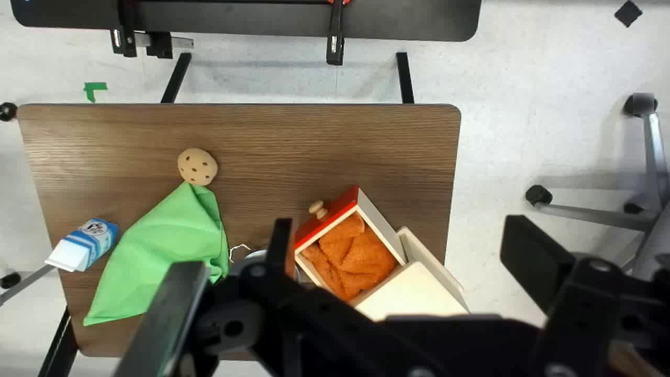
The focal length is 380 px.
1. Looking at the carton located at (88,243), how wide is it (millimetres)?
50
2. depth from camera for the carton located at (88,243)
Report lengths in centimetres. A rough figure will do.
52
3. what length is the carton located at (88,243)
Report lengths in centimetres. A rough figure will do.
9
